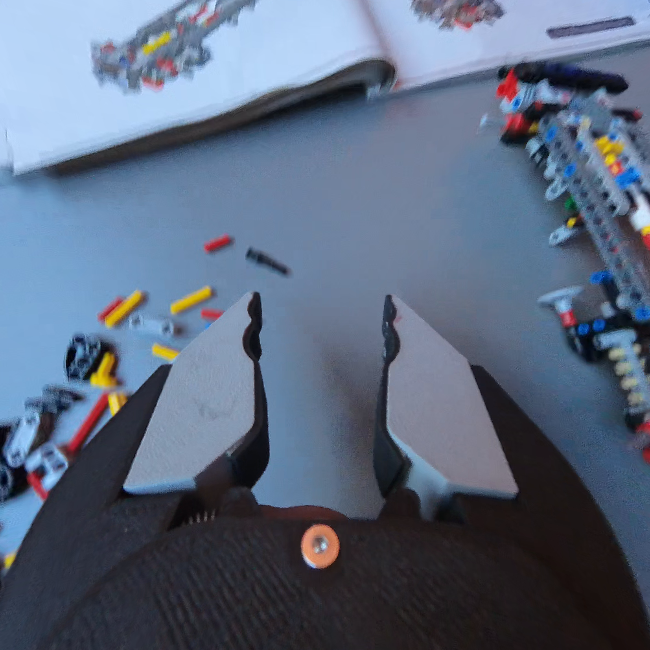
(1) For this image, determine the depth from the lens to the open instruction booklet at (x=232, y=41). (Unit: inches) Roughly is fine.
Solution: 8 in.
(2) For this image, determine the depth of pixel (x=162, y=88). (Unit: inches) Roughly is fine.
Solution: 8 in.
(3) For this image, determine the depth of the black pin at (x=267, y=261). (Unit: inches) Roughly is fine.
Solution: 7 in.
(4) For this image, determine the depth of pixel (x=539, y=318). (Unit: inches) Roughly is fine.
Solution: 8 in.
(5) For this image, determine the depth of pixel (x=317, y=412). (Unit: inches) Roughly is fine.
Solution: 7 in.
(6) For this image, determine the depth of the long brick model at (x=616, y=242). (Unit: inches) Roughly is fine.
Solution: 6 in.
